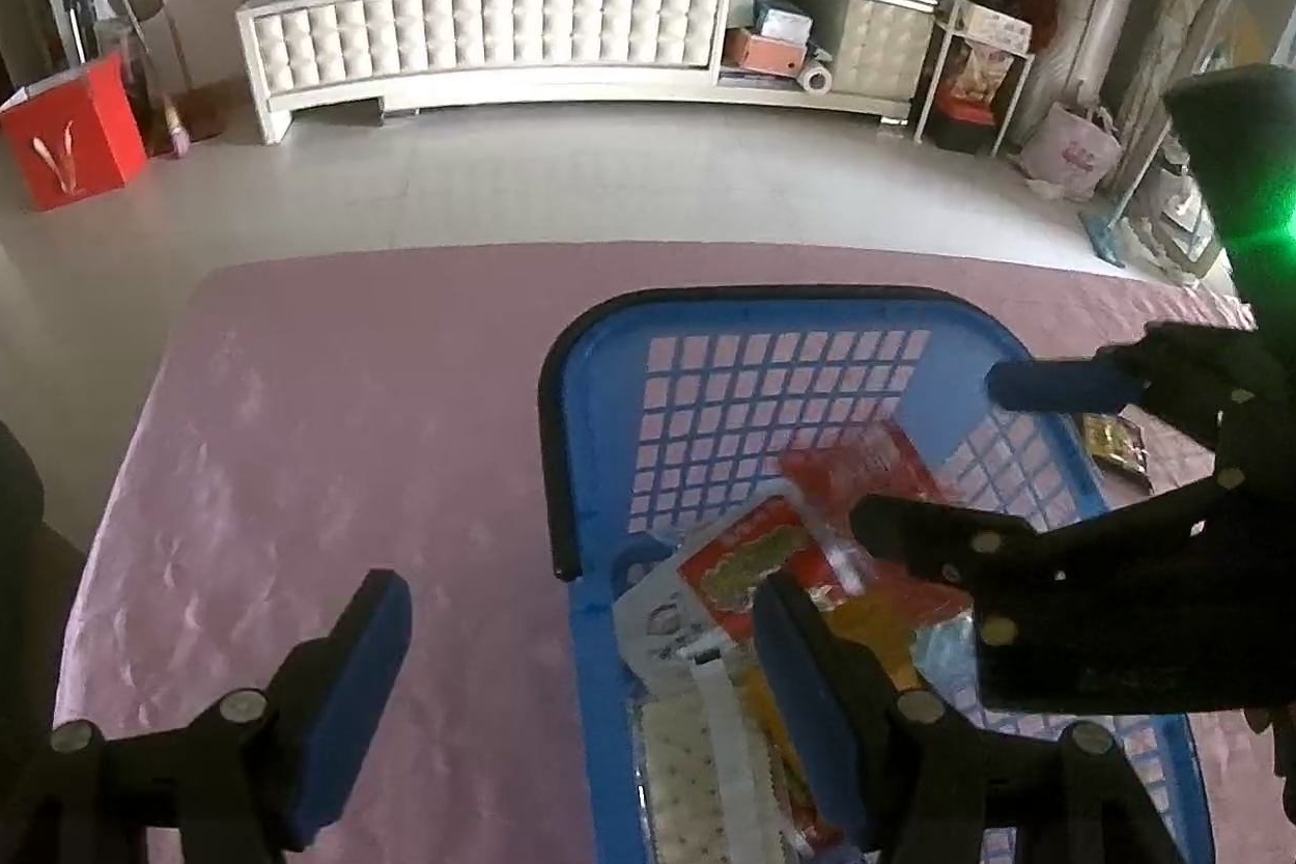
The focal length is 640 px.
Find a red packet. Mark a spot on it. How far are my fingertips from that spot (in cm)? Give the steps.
Where the fingertips would meet: at (576, 577), depth ≈ 13.1 cm
Red packet: at (772, 537), depth ≈ 21.7 cm
Forward = object depth − fingertip depth = 21.7 − 13.1 = 8.6 cm
Right of the fingertips ≈ 7.0 cm
Down from the fingertips ≈ 1.0 cm
Distance = √(forward² + right² + down²) = √(8.6² + 7.0² + 1.0²) = 11.1 cm
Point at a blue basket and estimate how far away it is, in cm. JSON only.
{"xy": [674, 401], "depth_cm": 22.6}
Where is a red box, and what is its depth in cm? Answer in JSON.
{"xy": [750, 50], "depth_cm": 133.9}
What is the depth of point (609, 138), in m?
1.370
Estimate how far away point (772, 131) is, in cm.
143.0
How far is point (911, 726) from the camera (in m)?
0.066
